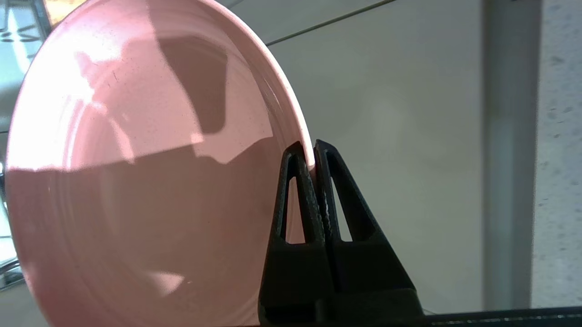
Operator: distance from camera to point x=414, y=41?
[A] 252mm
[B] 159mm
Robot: [A]
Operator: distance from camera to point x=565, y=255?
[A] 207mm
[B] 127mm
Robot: [A]
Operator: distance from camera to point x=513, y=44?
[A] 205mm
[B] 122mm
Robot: [A]
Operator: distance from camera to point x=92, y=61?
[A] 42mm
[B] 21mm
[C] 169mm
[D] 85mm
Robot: [C]
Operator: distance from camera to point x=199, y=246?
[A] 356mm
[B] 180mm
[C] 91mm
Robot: [B]
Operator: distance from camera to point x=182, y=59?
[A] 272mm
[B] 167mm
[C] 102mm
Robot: [B]
